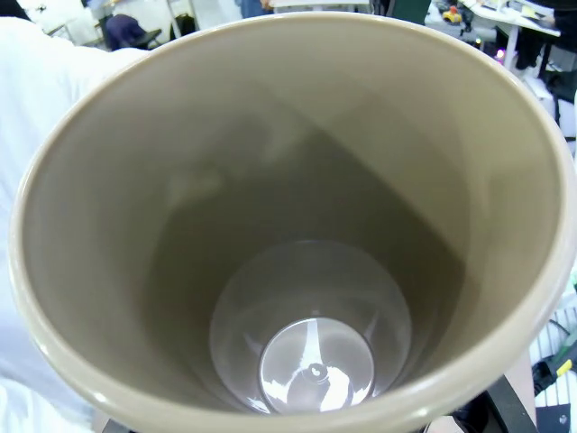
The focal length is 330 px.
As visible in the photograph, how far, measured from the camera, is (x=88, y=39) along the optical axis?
4.36 meters

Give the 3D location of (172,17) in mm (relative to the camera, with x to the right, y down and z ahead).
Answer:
(-1277, -2268, 3001)

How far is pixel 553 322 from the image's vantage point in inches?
18.41

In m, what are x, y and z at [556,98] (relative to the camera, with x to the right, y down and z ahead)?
(1.519, -0.691, 1.297)

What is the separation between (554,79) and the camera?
1.33 m

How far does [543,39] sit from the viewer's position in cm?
147.7

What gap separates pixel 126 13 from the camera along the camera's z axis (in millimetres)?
2968

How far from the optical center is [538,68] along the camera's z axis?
64.51 inches

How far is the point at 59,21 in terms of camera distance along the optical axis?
3602 millimetres

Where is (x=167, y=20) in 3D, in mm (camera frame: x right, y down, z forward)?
(-1359, -2274, 3047)

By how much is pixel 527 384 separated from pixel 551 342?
0.784 ft

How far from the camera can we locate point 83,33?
13.902ft

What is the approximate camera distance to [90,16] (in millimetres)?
3981
